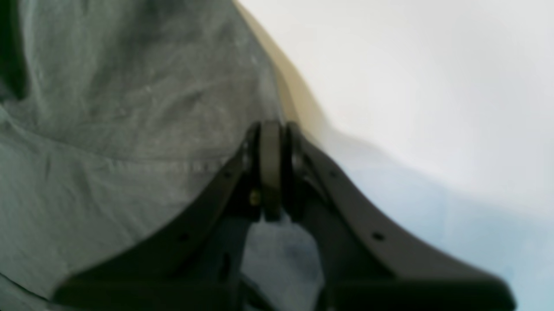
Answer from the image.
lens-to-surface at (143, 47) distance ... 13 cm
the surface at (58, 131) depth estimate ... 14 cm
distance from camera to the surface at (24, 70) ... 13 cm
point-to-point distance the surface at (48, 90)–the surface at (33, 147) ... 4 cm
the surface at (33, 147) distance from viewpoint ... 15 cm
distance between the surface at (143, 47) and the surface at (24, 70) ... 7 cm
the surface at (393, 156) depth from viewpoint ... 14 cm
